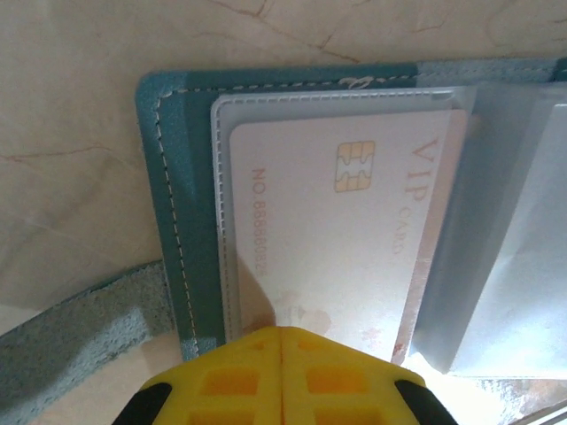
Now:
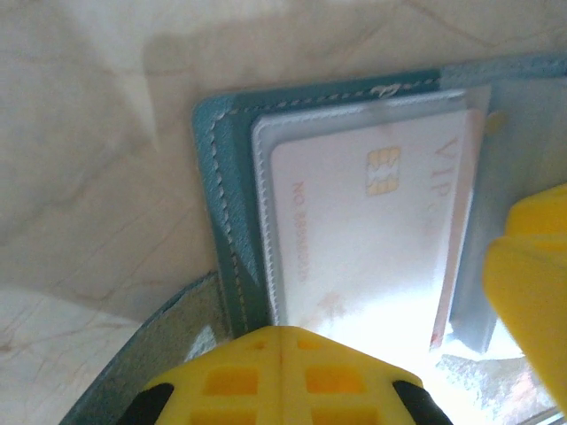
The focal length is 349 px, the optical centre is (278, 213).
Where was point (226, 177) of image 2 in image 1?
moved
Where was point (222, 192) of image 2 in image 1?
moved
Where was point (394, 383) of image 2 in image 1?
on the gripper
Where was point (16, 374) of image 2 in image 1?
out of view
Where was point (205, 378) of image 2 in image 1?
on the gripper
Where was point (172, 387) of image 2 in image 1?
on the gripper
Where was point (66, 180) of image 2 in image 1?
out of view
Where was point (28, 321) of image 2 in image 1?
out of view
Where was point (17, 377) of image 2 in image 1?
out of view
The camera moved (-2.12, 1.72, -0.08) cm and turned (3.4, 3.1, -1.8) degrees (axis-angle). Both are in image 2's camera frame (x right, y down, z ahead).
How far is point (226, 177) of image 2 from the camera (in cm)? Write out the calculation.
Match in image 1: it moved, so can't triangulate
Depth by eye ≈ 7.3 cm
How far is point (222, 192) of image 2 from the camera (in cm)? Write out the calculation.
Match in image 1: it moved, so can't triangulate
Depth by eye ≈ 7.5 cm
